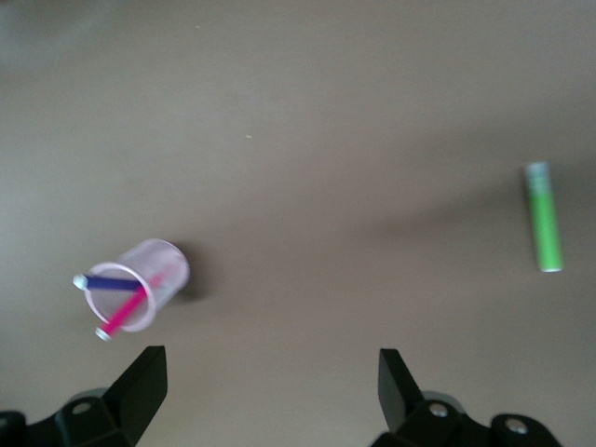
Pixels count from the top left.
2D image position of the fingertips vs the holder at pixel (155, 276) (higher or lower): lower
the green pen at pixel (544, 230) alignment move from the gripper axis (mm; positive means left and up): [-294, 24]
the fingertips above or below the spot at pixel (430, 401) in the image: above
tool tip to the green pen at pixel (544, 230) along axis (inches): 10
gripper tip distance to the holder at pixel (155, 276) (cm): 33
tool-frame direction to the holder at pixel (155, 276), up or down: down
